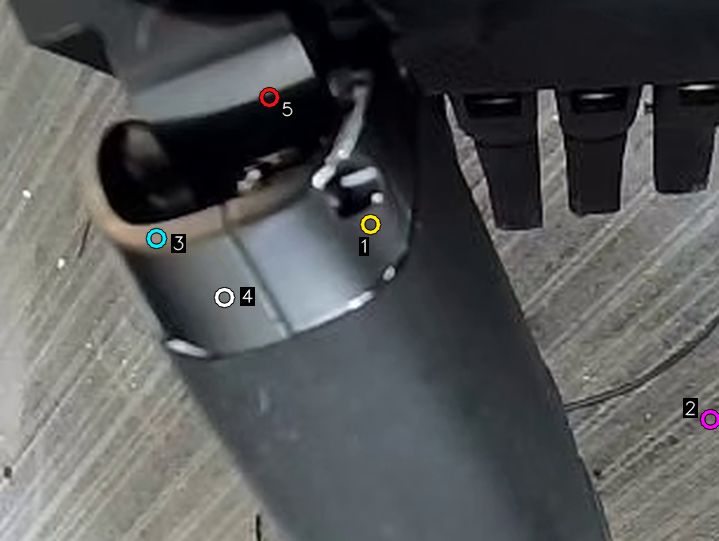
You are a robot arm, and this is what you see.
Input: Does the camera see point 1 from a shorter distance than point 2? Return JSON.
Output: {"result": true}
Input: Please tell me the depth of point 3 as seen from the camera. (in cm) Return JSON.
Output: {"result_cm": 6.6}
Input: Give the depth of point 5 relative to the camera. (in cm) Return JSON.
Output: {"result_cm": 6.4}
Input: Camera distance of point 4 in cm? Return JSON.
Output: {"result_cm": 6.7}
